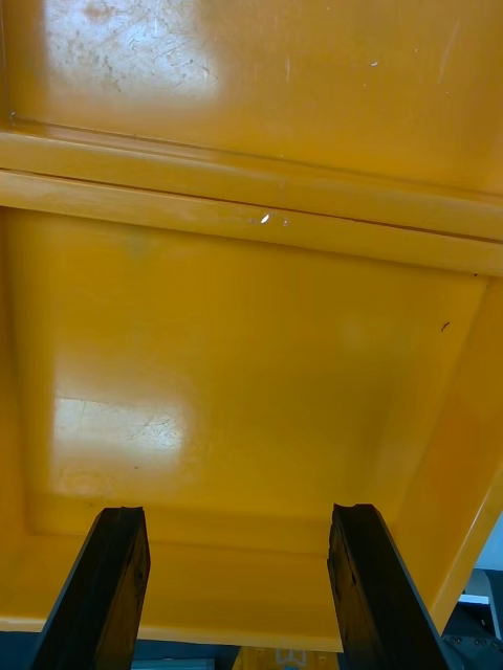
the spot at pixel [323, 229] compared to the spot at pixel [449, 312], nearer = the spot at pixel [323, 229]
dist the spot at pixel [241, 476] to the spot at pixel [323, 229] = 21.2 cm
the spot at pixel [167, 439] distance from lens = 30.2 cm
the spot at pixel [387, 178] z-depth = 23.6 cm
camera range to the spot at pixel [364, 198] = 17.8 cm
